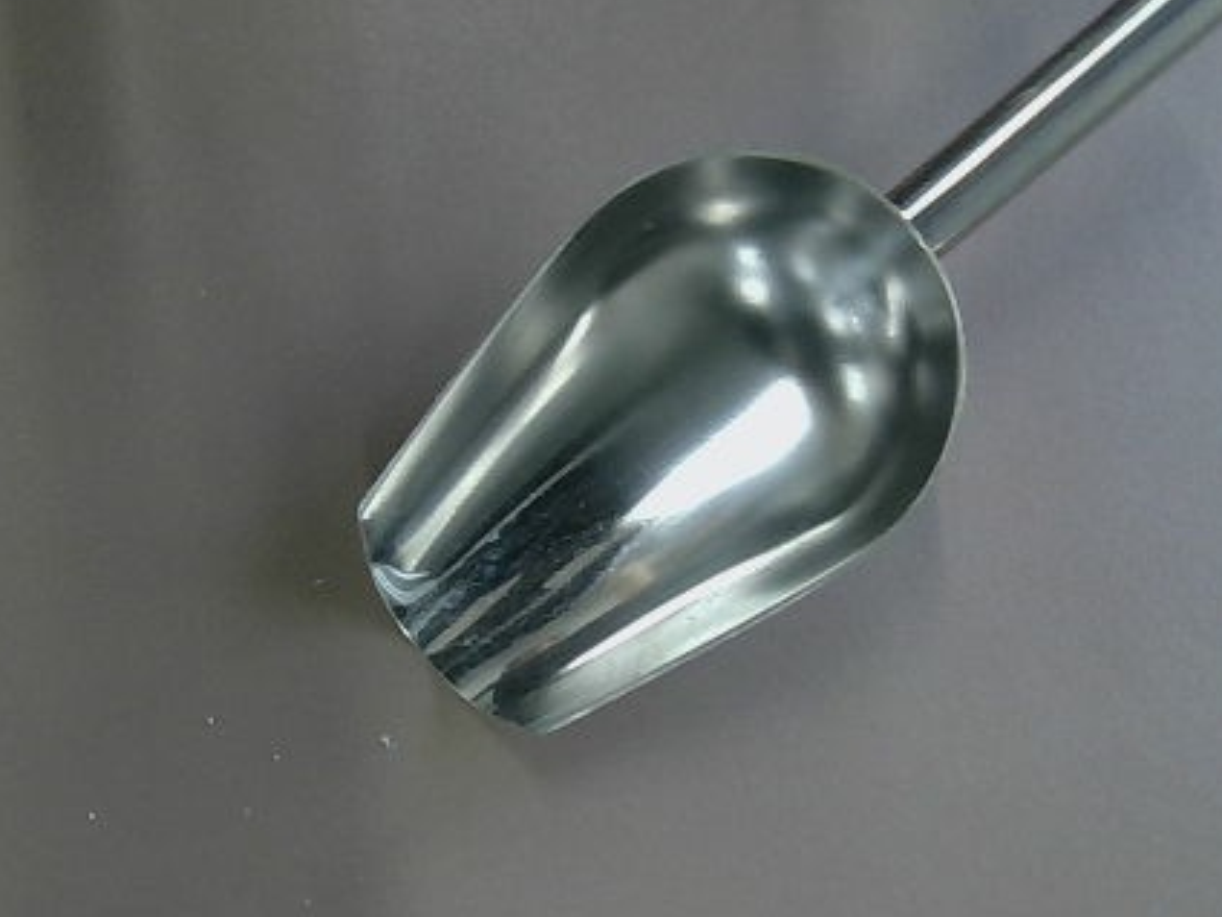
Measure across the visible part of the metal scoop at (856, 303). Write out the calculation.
True size ~ 7.6 cm
Edge pixels: (725, 156), (955, 414)
Size in the image = sqrt((955 - 725)**2 + (414 - 156)**2) = 346 px
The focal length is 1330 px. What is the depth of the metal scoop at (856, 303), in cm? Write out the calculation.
Depth = focal length * true size / size in the image = 1330 * 7.6 / 346 = 29.2 cm
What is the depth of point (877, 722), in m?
0.33
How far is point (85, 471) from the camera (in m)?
0.33
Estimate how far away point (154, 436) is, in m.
0.33
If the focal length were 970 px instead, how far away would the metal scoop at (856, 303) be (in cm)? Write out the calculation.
Depth = focal length * true size / size in the image = 970 * 7.6 / 346 = 21.3 cm
